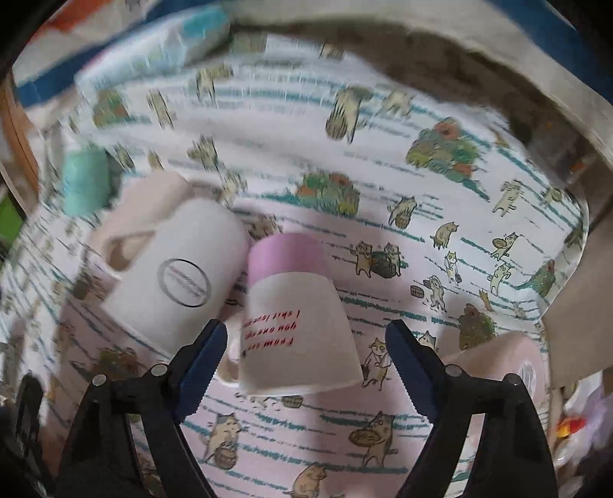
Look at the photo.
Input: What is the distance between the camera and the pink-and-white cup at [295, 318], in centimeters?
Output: 12.6 cm
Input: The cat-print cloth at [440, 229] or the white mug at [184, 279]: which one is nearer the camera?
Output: the white mug
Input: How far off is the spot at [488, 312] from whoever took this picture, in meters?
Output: 0.229 m
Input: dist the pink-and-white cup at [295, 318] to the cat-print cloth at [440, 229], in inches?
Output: 9.0 in
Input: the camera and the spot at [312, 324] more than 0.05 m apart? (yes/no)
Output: yes
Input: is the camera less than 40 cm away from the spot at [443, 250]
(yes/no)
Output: yes
